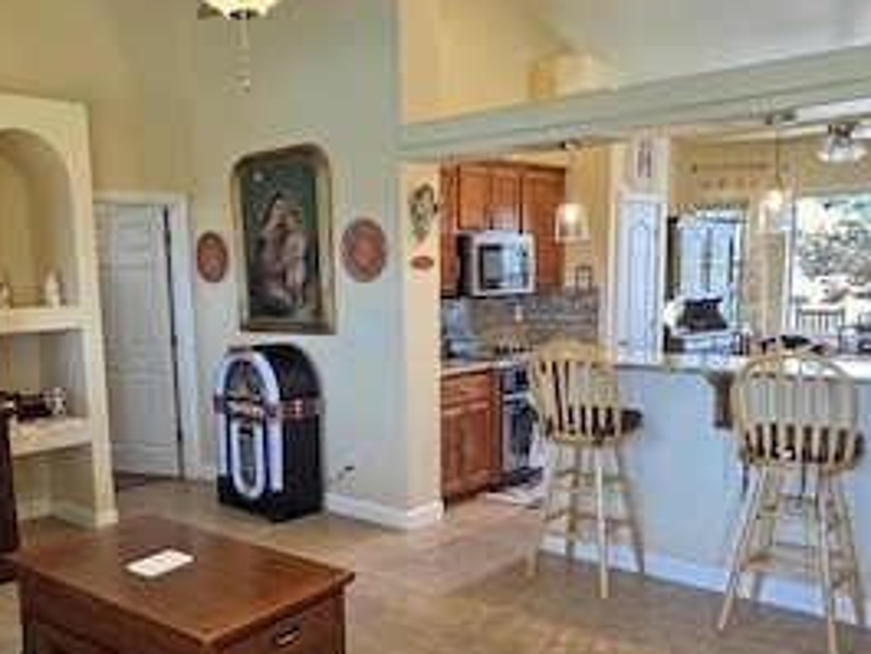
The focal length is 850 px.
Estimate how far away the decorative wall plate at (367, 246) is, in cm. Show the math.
Endpoints: (365, 217), (365, 283)
Physical span: about 38.0 cm
Apparent span = 283 - 217 = 66 px
Distance from the camera = focal length * physical span / apparent span = 850 * 38.0 / 66 = 489.4 cm
